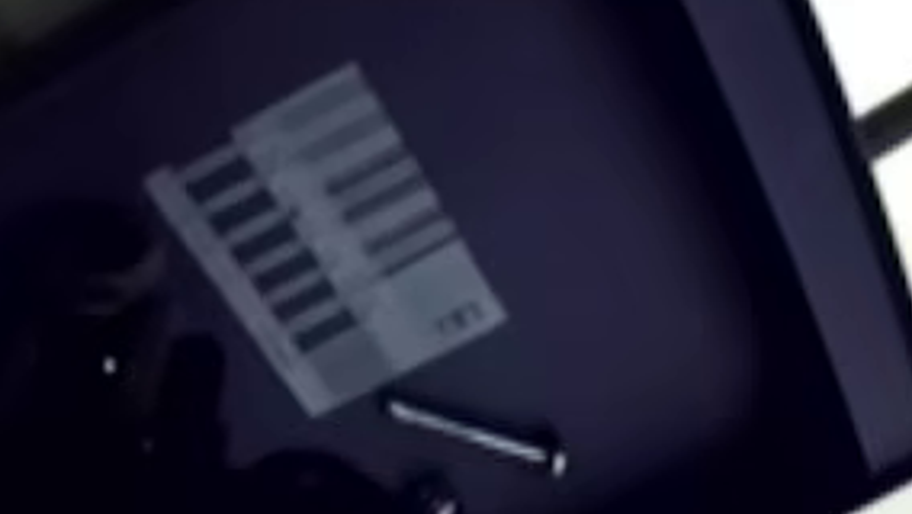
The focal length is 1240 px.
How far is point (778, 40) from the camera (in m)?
0.149
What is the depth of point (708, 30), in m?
0.148
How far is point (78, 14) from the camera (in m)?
0.171
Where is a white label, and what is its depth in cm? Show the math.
Position in the image: (322, 239)
Edge pixels: (232, 307), (431, 188)
Span in pixels = √((431 − 232)² + (307 − 188)²) = 232 px
Physical span ≈ 3.5 cm
Depth = focal length × physical span / span in pixels = 1240 × 3.5 / 232 = 18.7 cm
